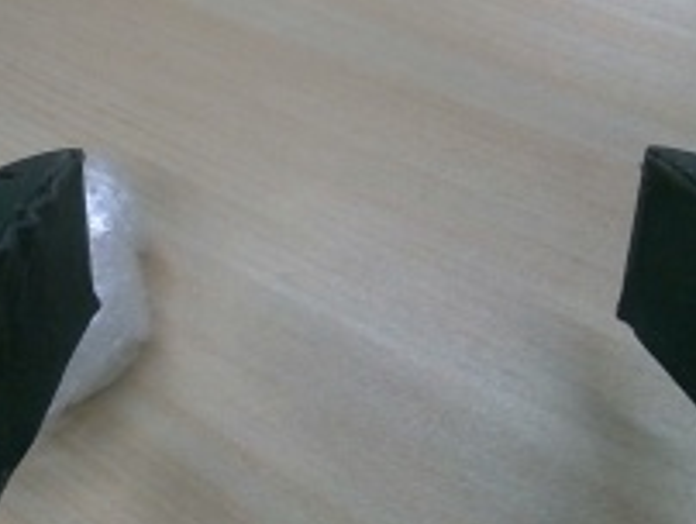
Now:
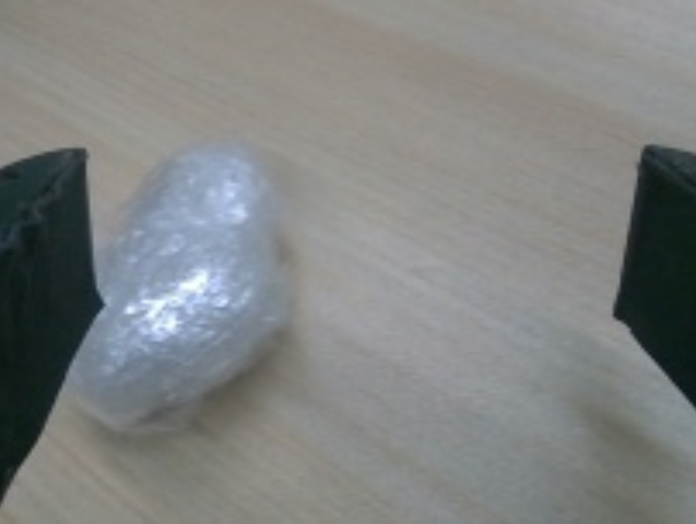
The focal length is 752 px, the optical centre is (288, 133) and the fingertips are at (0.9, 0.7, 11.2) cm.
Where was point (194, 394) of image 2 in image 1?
[55, 409]
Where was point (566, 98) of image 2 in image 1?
[435, 97]
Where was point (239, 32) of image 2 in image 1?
[119, 40]
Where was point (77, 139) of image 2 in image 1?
out of view
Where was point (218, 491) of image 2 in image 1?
[79, 506]
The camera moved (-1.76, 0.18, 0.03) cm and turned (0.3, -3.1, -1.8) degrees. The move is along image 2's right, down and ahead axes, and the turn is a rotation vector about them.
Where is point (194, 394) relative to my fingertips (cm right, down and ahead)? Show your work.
Match in image 1: (55, 409)
Lens distortion: small
With the camera's turn undone = (55, 409) rotated by (-0.3, 3.1, 1.8) degrees = (90, 402)
Shift in x = 90 - 194 = -104 px
Pixels from centre = 90 - 288 = -198 px
Depth = (focal length · move right - pixels from centre · move ahead) / shift = (752 · (-1.76) - (-198) · 0.03) / (-104) = (-1323.52 - (-5.94)) / (-104) = -1317.58 / (-104) = 12.7 cm
Right of the camera = (x - centre x) · depth / focal length = (194 - 288) · 12.7 / 752 = -1.6 cm
Down from the camera = (y - centre y) · depth / focal length = (394 - 133) · 12.7 / 752 = 4.4 cm
From the fingertips = (right, down, depth) - fingertips = (-1.6, 4.4, 12.7) - (0.9, 0.7, 11.2) = (-2.5, 3.7, 1.5) cm
Between the fingers? no
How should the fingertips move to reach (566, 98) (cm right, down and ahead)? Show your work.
Match in image 1: (435, 97)
Lens distortion: small
With the camera's turn undone = (435, 97) rotated by (-0.3, 3.1, 1.8) degrees = (479, 106)
Shift in x = 479 - 566 = -87 px
Pixels from centre = 479 - 288 = 191 px
Depth = (focal length · move right - pixels from centre · move ahead) / shift = (752 · (-1.76) - 191 · 0.03) / (-87) = (-1323.52 - 5.73) / (-87) = -1329.25 / (-87) = 15.3 cm
Right of the camera = (x - centre x) · depth / focal length = (566 - 288) · 15.3 / 752 = 5.7 cm
Down from the camera = (y - centre y) · depth / focal length = (98 - 133) · 15.3 / 752 = -0.7 cm
From the fingertips = (right, down, depth) - fingertips = (5.7, -0.7, 15.3) - (0.9, 0.7, 11.2) = (4.8, -1.4, 4.1) cm
Between the fingers? no
